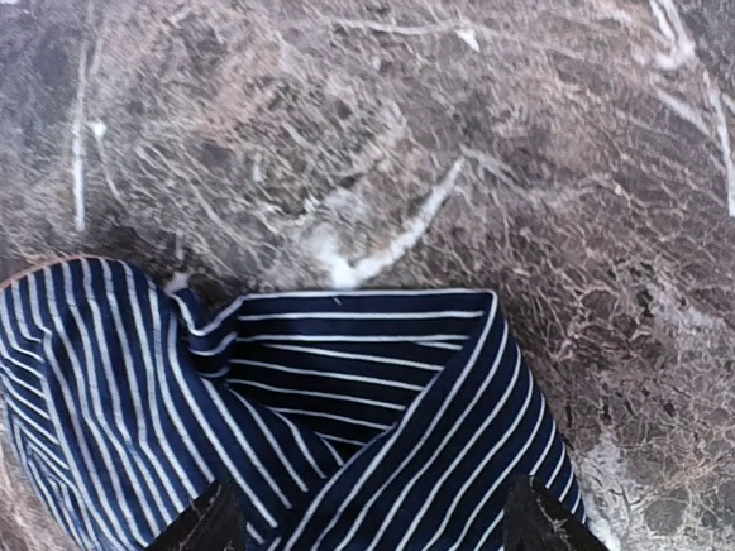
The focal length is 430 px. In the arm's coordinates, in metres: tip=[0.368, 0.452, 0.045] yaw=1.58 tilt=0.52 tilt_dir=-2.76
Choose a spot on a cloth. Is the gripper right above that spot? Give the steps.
Cloth: at (371, 420)
Where the gripper would land: (378, 512)
Gap right in the image ≈ -0.005 m
Gap up in the image ≈ 0.020 m
Image right, in the arm's axes = (cos(yaw), sin(yaw)) = (cos(1.58), sin(1.58)) = (-0.009, 1.000)
Image up, in the arm's axes = (-sin(yaw), cos(yaw)) = (-1.000, -0.009)
Move = gap right × image right + gap up × image up = -0.005 × (-0.009, 1.000) + 0.020 × (-1.000, -0.009) = (-0.020, -0.005) m
Target = tip + move = (0.368, 0.452) + (-0.020, -0.005) = (0.348, 0.447) m
Distance to move = √((-0.020)² + (-0.005)²) = 0.021 m
Lined up (within 0.02 m)? 0.021 ≥ 0.02, so no
